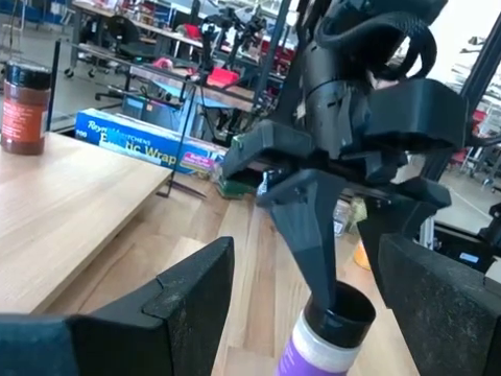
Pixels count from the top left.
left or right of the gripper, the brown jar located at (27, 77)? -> left
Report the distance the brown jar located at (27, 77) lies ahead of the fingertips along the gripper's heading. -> 11.9 in
